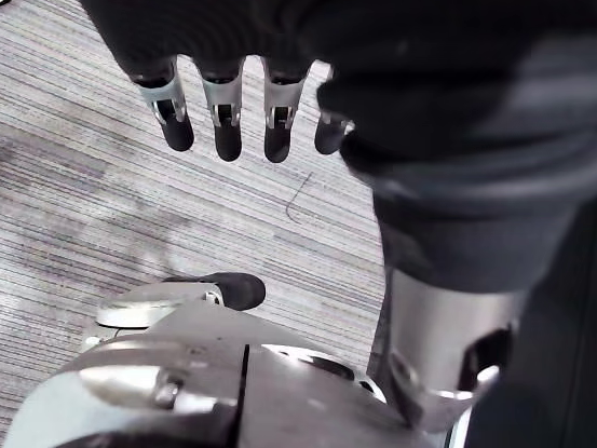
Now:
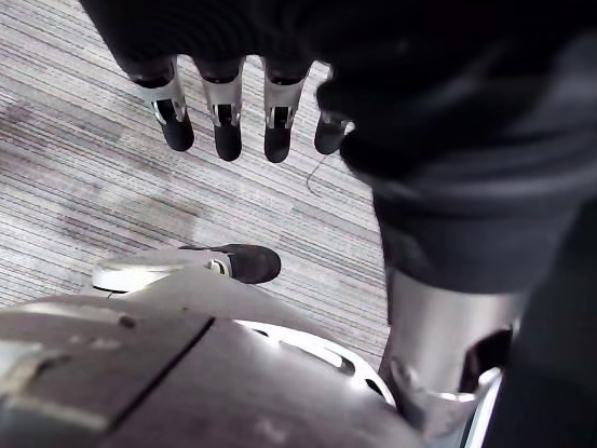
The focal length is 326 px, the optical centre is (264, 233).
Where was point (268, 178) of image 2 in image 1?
[250, 208]
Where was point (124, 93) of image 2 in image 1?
[107, 131]
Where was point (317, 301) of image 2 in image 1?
[302, 324]
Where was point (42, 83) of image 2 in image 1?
[25, 123]
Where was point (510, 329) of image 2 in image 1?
on the gripper
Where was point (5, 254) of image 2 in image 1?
out of view
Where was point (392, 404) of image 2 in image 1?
on the gripper
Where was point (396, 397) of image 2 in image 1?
on the gripper
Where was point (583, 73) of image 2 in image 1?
on the gripper
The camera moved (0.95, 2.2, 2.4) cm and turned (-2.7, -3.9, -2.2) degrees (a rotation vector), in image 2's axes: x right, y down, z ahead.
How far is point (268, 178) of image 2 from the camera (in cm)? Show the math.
Match in image 1: (250, 208)
Lens distortion: small
Without the rotation = (250, 208) rotated by (2.7, 3.9, 2.2) degrees = (273, 192)
Shift in y = 192 - 178 = 14 px
Pixels from centre = 192 - 233 = -41 px
Depth = (focal length * move down - pixels from centre * move ahead) / shift = (326 * 2.2 - (-41) * 2.4) / 14 = (717.2 - (-98.4)) / 14 = 815.6 / 14 = 58.3 cm
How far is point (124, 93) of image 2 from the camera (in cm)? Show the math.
Match in image 1: (107, 131)
Lens distortion: small
Without the rotation = (107, 131) rotated by (2.7, 3.9, 2.2) degrees = (135, 112)
Shift in y = 112 - 93 = 19 px
Pixels from centre = 112 - 233 = -121 px
Depth = (focal length * move down - pixels from centre * move ahead) / shift = (326 * 2.2 - (-121) * 2.4) / 19 = (717.2 - (-290.4)) / 19 = 1007.6 / 19 = 53.0 cm
